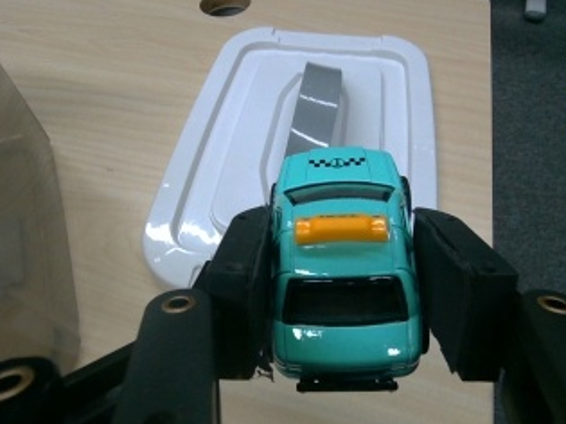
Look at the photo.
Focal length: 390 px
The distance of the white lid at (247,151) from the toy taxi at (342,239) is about 0.184 m.
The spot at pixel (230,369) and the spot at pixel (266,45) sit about 0.301 m from each other.
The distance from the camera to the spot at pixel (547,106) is 1.124 m.
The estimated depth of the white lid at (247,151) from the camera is 0.262 m.
